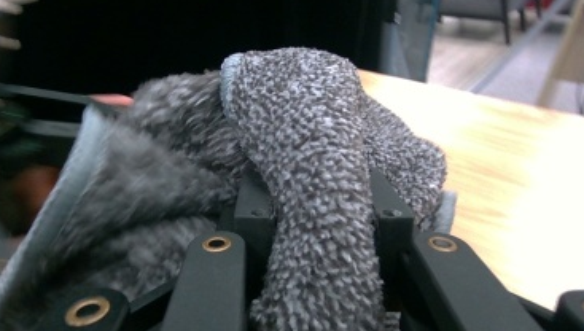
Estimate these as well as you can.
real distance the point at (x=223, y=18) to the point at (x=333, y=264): 135 centimetres
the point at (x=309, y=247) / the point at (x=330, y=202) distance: 1 centimetre
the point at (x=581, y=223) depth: 28 centimetres
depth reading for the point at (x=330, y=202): 7 centimetres
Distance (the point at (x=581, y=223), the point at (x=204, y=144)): 32 centimetres
